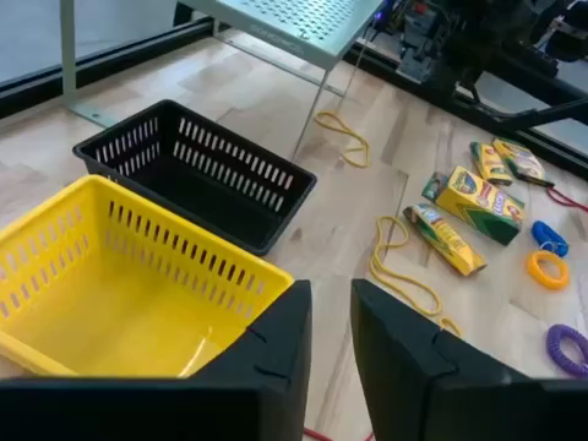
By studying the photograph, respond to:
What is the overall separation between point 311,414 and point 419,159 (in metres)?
0.398

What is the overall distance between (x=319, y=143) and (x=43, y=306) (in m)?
0.344

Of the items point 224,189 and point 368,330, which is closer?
point 368,330

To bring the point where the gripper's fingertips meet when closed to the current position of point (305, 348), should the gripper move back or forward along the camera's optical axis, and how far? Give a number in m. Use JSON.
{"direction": "back", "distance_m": 0.035}

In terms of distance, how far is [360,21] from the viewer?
1.170 feet

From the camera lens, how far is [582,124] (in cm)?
86.2

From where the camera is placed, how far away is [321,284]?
0.328 m

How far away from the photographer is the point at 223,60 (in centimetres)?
57.3

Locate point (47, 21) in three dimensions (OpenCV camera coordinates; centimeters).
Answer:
(-123.1, -99.3, 197.7)

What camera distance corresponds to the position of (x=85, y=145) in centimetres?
27.9

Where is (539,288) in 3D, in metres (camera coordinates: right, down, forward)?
(0.264, 0.073, 0.420)

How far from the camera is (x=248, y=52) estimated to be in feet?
2.031

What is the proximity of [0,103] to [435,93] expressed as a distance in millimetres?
646

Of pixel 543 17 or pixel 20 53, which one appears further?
pixel 20 53

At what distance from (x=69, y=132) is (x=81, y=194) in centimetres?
15.2

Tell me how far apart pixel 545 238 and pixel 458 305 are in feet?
0.692

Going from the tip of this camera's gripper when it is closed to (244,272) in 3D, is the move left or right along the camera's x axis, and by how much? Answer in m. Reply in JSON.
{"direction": "left", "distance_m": 0.042}

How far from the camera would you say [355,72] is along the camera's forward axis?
0.706m

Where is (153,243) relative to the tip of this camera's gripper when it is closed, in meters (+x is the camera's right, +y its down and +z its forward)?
(-0.103, -0.005, 0.152)

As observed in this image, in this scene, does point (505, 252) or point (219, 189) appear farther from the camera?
point (505, 252)

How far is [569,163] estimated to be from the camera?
2.283ft

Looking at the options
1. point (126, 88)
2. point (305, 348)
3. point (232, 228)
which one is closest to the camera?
point (305, 348)

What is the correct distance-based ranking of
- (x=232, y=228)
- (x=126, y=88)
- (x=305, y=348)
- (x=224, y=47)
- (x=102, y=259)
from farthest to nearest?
(x=224, y=47)
(x=126, y=88)
(x=232, y=228)
(x=102, y=259)
(x=305, y=348)

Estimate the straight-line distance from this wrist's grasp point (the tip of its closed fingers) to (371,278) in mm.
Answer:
251

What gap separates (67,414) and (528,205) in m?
0.628

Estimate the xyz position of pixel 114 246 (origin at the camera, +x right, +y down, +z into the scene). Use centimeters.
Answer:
(-12.6, 1.9, 27.8)

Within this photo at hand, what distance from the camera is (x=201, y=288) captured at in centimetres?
26.8
